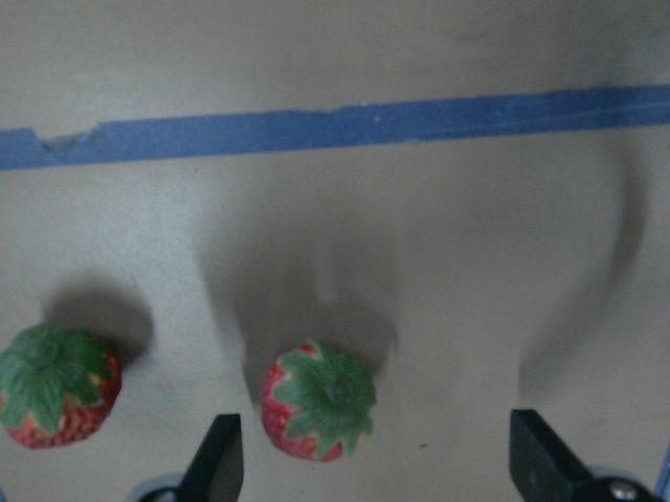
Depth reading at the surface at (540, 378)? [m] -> ~0.15 m
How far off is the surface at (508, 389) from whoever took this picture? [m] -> ~0.15 m
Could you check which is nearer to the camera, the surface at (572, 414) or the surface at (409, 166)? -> The surface at (409, 166)
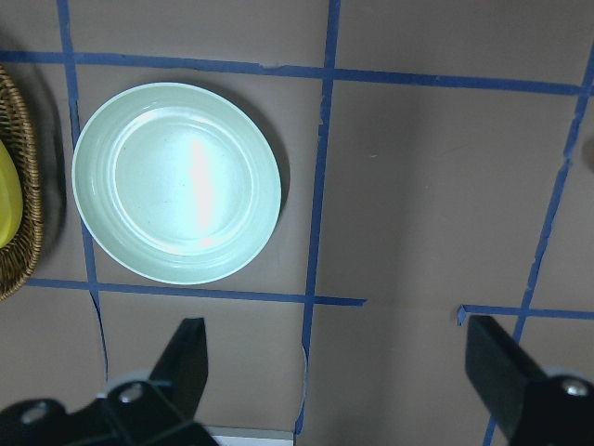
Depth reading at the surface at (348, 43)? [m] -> ~0.39 m
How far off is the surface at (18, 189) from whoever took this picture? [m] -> ~0.41 m
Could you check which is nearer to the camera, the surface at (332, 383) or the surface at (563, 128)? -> The surface at (563, 128)
